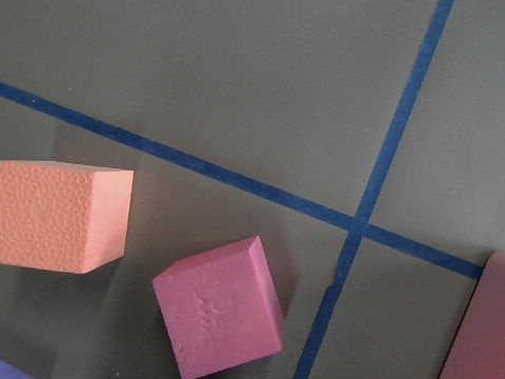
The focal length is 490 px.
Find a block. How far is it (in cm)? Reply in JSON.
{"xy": [60, 214], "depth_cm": 28.4}
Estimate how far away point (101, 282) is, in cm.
34.4
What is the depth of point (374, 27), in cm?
33.5
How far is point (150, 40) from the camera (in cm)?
34.4
